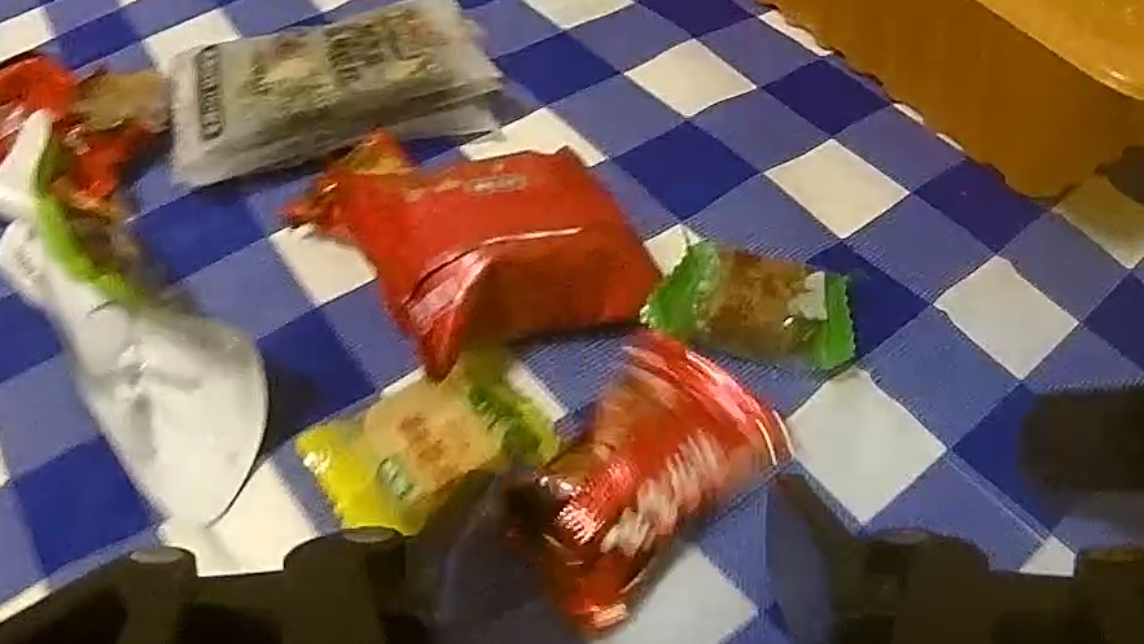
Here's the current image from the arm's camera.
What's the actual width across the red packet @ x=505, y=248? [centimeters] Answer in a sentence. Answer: The width of the red packet @ x=505, y=248 is 3.6 centimeters.
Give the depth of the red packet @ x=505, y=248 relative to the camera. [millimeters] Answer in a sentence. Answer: In camera coordinates, the red packet @ x=505, y=248 has a depth of 185 millimeters.
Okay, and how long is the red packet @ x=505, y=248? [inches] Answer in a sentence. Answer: Measured along its longest side, the red packet @ x=505, y=248 is about 2.0 inches.
